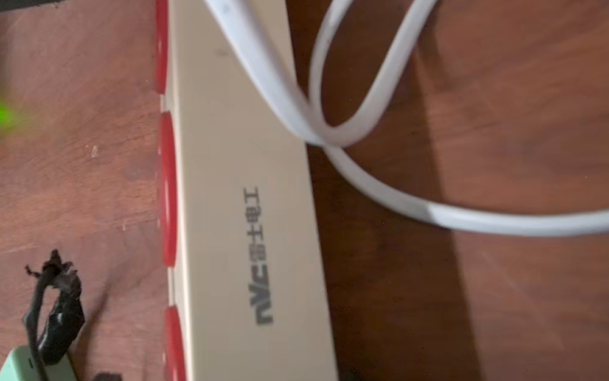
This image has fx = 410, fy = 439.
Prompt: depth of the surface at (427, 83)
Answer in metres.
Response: 0.103 metres from the camera.

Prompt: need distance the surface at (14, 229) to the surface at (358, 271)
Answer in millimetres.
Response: Looks like 220 millimetres.

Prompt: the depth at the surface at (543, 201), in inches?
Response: 3.6 inches from the camera.

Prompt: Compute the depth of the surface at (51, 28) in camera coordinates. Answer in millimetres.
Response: 213 millimetres, roughly.

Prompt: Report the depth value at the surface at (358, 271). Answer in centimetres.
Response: About 10.9 centimetres.

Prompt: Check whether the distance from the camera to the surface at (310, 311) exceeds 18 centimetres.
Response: no

